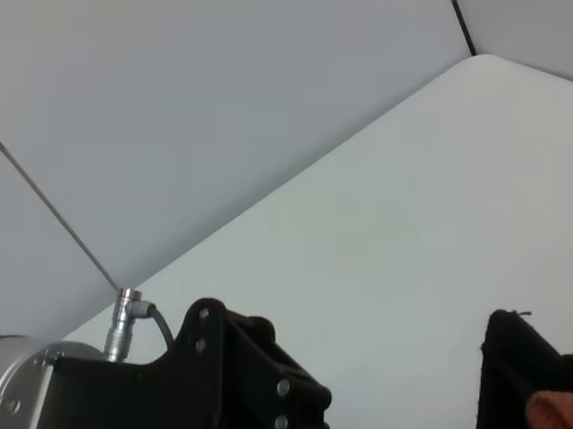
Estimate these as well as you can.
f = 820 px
Operator: Tell me whether the spot at (246, 219) is closer to the camera than the spot at (192, 378). (Y/N)
Robot: N
Operator: Tell me if the spot at (455, 367) is beyond 100 cm from the camera. (Y/N)
Robot: N
Operator: How much is the distance from the spot at (185, 174) to the spot at (455, 367) in centimeters?
Robot: Around 33.0 cm
Operator: Tell me if the spot at (185, 174) is beyond 100 cm from the camera. (Y/N)
Robot: N
Operator: Which is closer: the spot at (183, 10), the spot at (466, 363)?
Robot: The spot at (466, 363)
Operator: The spot at (183, 10) and the spot at (466, 363): distance in centimeters?
Robot: Around 36.4 cm
Operator: Would the spot at (257, 383) be more than 23 cm from the camera in this shot? (Y/N)
Robot: N
